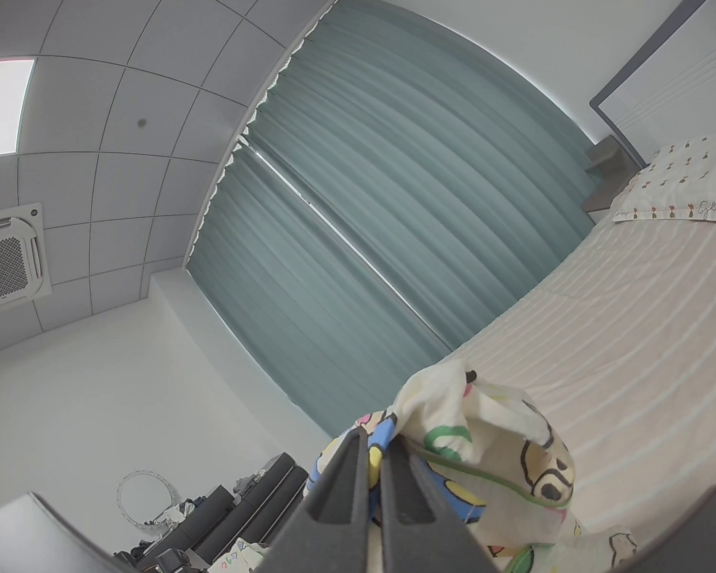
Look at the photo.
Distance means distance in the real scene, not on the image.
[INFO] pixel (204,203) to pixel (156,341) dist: 5.2 ft
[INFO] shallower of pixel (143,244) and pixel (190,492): Pixel (190,492)
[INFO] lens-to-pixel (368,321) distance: 6.1 ft
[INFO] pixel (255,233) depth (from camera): 7.0 ft
